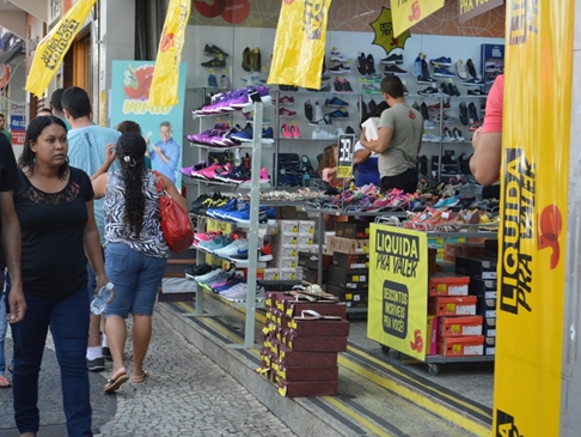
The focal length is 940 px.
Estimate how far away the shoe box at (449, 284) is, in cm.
656.2
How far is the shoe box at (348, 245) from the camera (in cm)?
864.8
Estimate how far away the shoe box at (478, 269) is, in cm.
673.8
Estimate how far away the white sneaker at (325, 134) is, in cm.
1364.8
